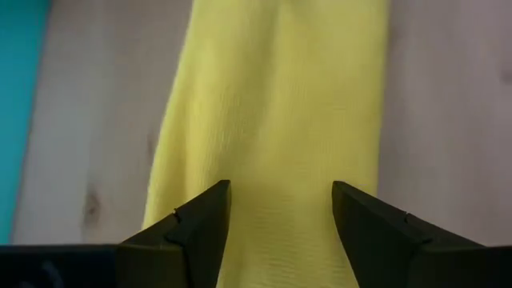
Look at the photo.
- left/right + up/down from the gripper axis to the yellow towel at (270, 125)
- 0.4 cm left / 2.3 cm up.
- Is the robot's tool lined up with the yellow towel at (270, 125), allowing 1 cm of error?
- No.
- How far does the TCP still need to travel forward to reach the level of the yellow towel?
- 2.3 cm.
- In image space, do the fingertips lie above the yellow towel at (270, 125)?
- No.
